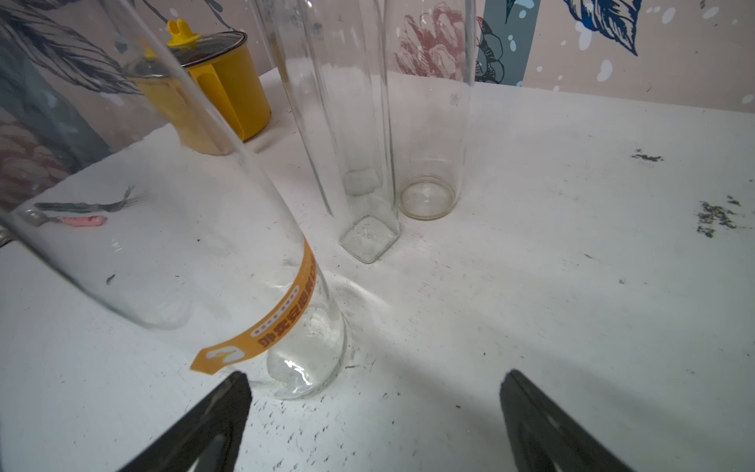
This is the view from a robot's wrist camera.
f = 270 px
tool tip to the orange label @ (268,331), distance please 5.3 cm.
